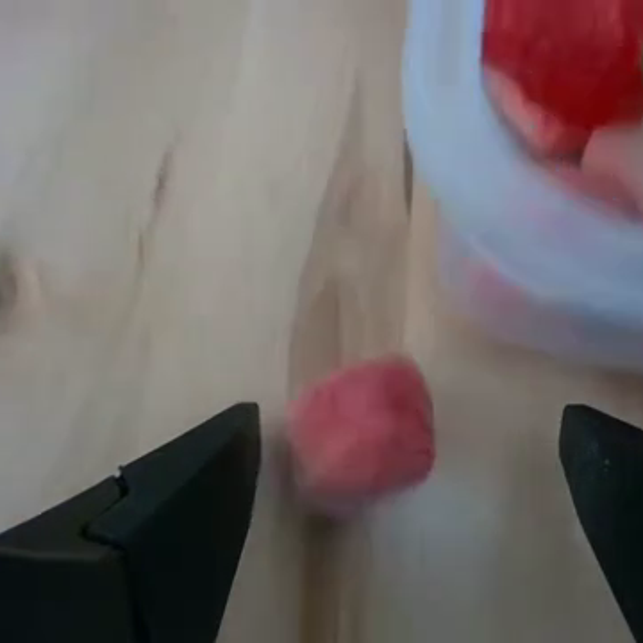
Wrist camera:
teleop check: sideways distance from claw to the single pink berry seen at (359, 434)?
Looks like 1.0 cm to the left.
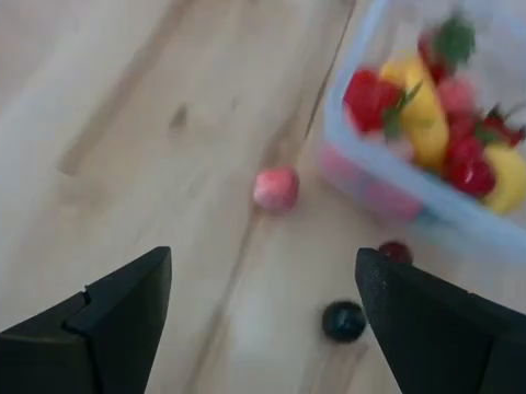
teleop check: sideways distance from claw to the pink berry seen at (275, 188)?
Looks like 1.4 cm to the right.
